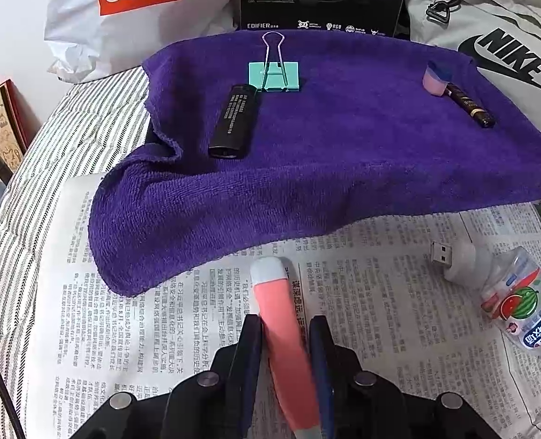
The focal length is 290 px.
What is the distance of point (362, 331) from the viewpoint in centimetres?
12.0

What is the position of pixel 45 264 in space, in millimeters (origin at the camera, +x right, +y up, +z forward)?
(-141, -23, 137)

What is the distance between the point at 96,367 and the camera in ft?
0.347

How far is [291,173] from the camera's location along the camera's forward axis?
0.125 m

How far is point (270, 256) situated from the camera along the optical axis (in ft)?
0.467

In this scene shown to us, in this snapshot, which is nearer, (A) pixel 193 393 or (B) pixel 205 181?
(A) pixel 193 393

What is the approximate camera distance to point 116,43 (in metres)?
0.240

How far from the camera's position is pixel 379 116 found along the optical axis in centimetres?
20.8

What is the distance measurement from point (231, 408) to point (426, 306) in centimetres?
11.0

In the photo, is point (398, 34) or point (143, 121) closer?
point (143, 121)

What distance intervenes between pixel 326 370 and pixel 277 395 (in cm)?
3.4

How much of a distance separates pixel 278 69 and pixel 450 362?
0.239m

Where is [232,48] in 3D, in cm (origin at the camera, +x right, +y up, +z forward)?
(-3.8, 16.6, 24.1)

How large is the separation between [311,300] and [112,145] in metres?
0.191

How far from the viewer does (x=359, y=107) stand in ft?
0.703

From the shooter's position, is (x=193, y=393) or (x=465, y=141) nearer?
(x=193, y=393)

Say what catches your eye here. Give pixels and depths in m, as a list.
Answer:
- USB plug (452, 254): 0.130 m
- black lighter (236, 123): 0.181 m
- teal binder clip (274, 73): 0.219 m
- small pink-and-blue cap (437, 78): 0.226 m
- purple towel (336, 152): 0.181 m
- dark stick (471, 106): 0.223 m

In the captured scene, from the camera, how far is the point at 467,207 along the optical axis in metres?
0.159
